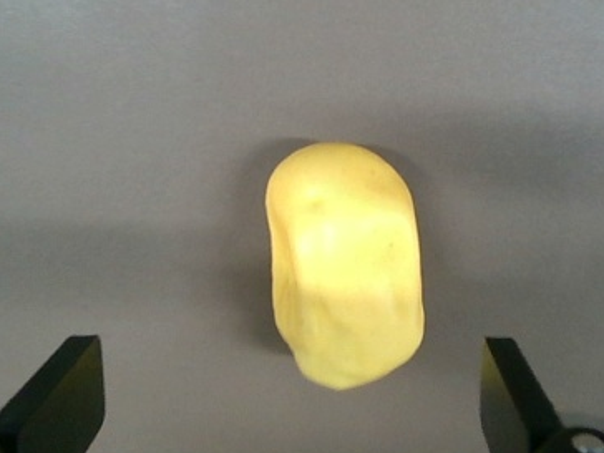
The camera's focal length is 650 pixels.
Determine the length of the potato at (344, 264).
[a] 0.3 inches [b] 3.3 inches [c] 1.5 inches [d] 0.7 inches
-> [b] 3.3 inches
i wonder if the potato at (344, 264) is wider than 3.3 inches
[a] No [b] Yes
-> [a] No
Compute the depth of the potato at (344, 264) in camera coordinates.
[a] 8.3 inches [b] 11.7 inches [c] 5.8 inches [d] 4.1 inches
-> [a] 8.3 inches
